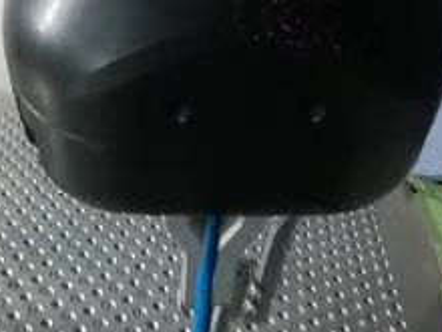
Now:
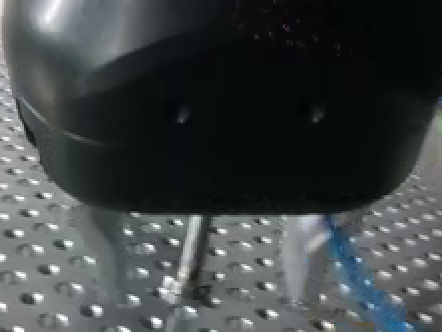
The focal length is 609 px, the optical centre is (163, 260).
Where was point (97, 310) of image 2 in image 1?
out of view
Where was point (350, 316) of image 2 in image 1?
out of view
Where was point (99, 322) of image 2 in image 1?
out of view
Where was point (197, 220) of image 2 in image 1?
out of view
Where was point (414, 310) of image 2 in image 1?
out of view
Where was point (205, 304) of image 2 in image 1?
out of view
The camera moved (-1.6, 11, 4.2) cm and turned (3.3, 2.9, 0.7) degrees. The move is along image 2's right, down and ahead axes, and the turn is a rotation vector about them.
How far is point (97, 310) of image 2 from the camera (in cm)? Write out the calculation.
Same point in image 1: out of view, so can't triangulate
Estimated depth ~ 20.3 cm
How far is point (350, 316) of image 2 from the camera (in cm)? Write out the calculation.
Same point in image 1: out of view, so can't triangulate
Estimated depth ~ 22.8 cm
